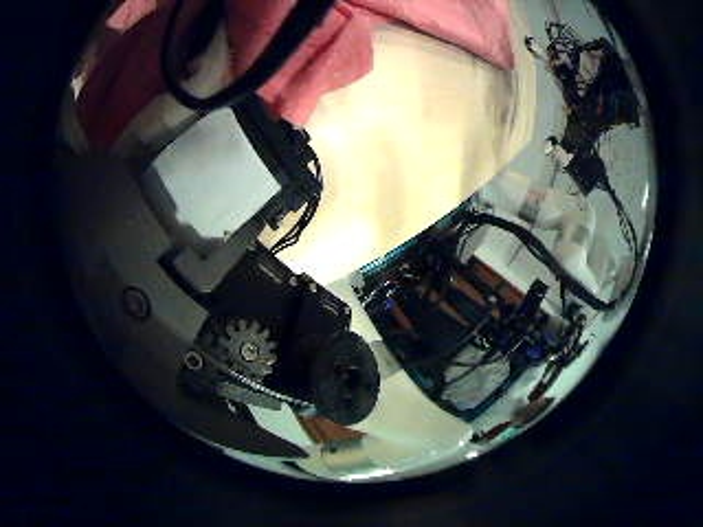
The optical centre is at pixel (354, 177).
Input: Can you tell if point <409, 185> is more than 3.3 in away from the camera?
Output: yes
Input: By what amount is point <381, 141> deeper than point <359, 86> (inches)? No need to be exact.
Output: 1 in
Input: distance point <389, 189> and point <308, 233>
Use inches. No need to be exact.
Output: 3 in
Input: What's the distance to point <464, 203> from the camera position (inches)? No need to be exact.
Output: 14 in
